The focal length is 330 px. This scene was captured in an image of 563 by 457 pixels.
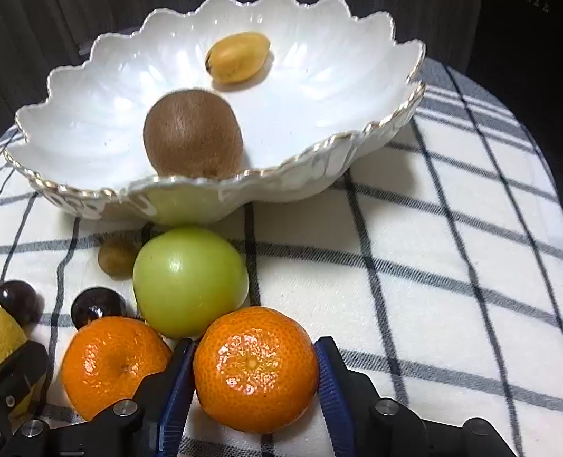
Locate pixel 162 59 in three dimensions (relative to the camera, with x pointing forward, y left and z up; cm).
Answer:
(27.4, 11.2, 16.9)

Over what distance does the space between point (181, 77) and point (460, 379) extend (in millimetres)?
316

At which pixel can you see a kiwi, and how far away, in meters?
[192, 134], 0.155 meters

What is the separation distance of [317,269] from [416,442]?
107 mm

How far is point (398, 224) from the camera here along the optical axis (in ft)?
0.575

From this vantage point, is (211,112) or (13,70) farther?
(13,70)

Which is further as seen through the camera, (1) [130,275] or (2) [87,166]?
(2) [87,166]

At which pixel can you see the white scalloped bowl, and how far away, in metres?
(302, 172), 0.120 metres

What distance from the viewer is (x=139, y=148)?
0.222 meters

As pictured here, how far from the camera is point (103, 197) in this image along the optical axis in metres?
0.117

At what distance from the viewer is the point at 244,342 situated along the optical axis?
0.099 m

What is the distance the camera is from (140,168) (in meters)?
0.205

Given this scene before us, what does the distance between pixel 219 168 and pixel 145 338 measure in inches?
3.52

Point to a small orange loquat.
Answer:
(238, 56)

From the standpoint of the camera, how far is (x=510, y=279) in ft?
0.490

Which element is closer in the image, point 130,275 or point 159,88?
point 130,275

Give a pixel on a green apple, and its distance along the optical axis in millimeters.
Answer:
(192, 279), 115 millimeters

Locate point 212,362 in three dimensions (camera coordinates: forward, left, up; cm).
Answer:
(9.6, 2.2, -4.3)

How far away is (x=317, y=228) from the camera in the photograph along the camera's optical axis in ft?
0.580

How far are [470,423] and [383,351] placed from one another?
0.224 ft

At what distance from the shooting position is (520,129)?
0.769ft
